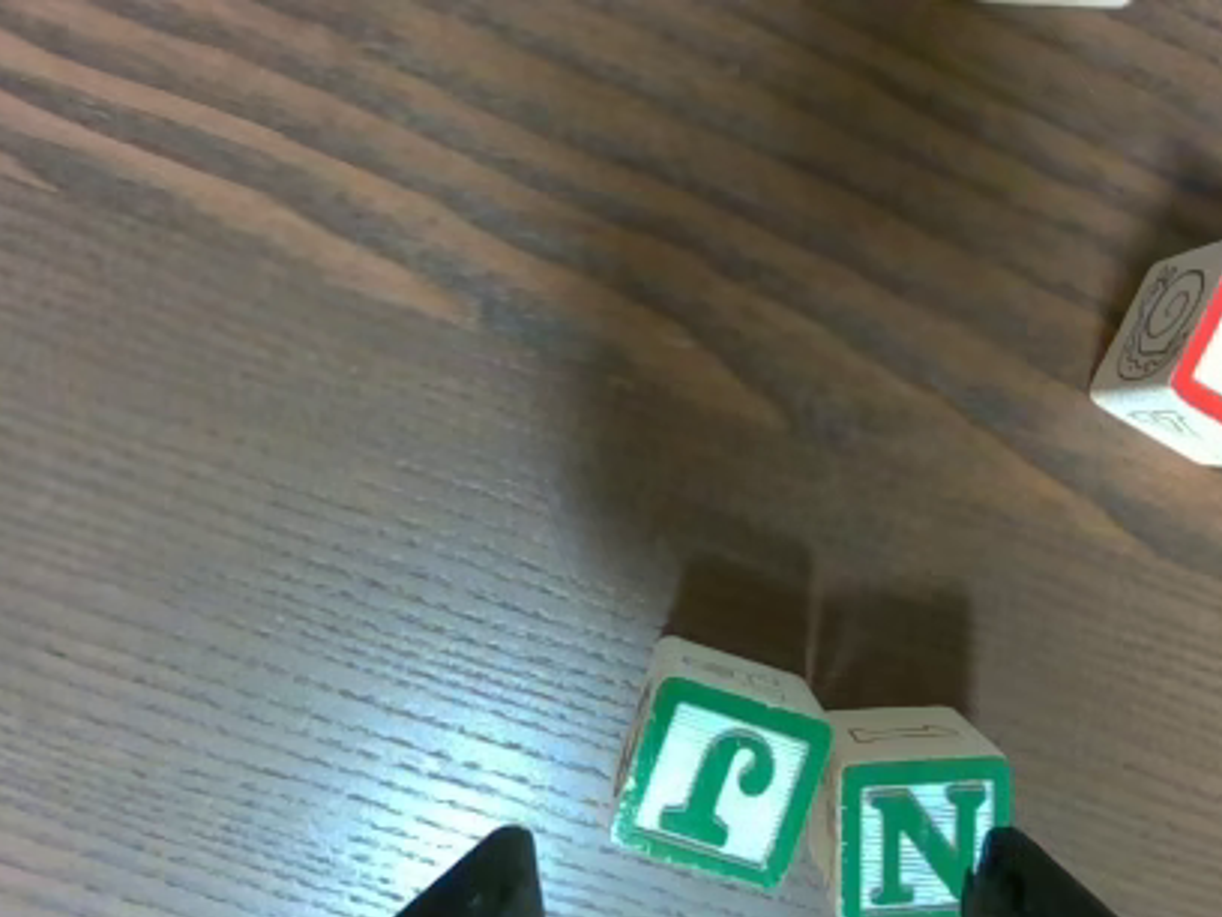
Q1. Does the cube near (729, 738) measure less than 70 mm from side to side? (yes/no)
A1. Yes

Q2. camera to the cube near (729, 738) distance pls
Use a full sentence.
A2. The cube near (729, 738) sits 157 mm from the camera.

